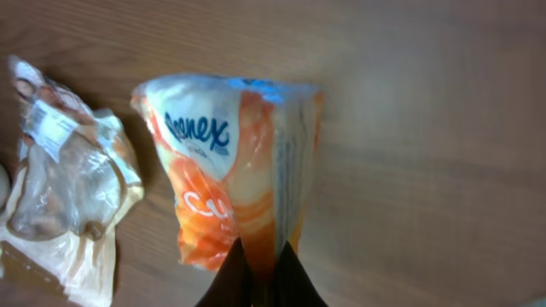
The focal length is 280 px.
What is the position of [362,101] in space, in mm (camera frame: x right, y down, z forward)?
(72, -41, 218)

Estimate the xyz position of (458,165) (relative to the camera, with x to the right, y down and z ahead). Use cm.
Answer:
(14.5, 1.0, 21.2)

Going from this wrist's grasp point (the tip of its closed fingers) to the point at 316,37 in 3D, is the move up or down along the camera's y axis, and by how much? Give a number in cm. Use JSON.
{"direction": "up", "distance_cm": 12.6}

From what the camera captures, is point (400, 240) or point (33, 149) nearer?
point (400, 240)

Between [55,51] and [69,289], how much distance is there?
0.241m

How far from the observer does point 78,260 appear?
0.257 meters

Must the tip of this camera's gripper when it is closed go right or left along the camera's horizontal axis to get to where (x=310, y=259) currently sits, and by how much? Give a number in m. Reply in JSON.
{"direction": "right", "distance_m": 0.035}

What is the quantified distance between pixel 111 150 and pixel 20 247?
5.44 inches

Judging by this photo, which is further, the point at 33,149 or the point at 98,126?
the point at 33,149

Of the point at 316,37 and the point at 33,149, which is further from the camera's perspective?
the point at 33,149

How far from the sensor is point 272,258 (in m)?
0.075

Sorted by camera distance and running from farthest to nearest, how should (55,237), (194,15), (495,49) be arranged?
1. (55,237)
2. (194,15)
3. (495,49)

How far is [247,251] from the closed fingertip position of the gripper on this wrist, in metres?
0.022

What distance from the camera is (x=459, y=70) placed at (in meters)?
0.203

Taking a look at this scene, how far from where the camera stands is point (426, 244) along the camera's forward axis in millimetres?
224

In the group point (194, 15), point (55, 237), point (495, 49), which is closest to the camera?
point (495, 49)

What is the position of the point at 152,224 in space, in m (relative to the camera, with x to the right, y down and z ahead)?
(-0.115, 0.070, 0.267)

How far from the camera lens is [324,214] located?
0.236 meters

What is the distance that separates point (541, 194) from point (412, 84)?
12.6 centimetres

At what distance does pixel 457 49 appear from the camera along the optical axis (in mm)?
201

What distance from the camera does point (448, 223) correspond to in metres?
0.219

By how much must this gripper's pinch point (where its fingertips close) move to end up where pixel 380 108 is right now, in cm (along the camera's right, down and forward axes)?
(8.6, -6.9, 12.2)

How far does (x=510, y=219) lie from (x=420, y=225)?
0.065 metres

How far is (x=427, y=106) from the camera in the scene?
210mm

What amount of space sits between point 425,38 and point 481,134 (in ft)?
0.274

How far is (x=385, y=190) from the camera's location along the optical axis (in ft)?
0.736
